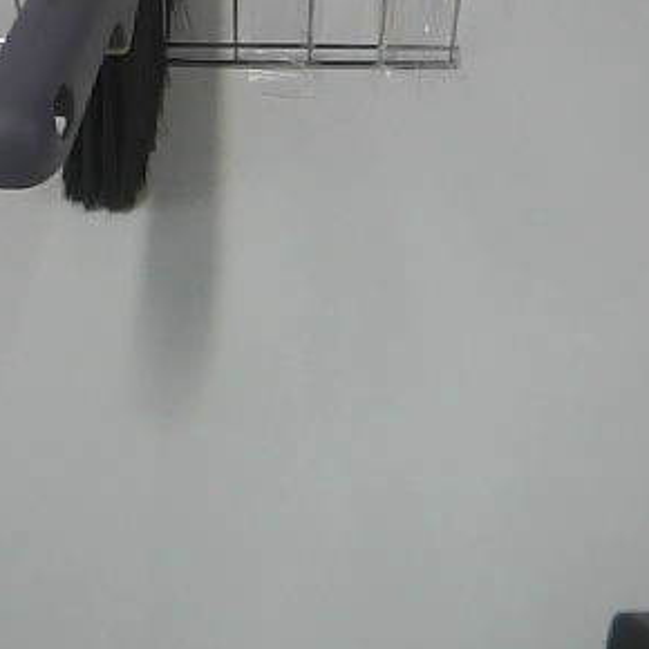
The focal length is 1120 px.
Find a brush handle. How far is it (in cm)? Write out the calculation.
Location: (81, 3)
Edge pixels: (18, 17), (101, 61)
Size in pixels = sqrt((101 - 18)**2 + (61 - 17)**2) = 94 px
True size ~ 3.1 cm
Distance = focal length * true size / size in pixels = 1120 * 3.1 / 94 = 36.9 cm
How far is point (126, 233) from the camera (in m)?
0.502
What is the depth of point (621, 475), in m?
0.416
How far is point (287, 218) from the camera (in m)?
0.508
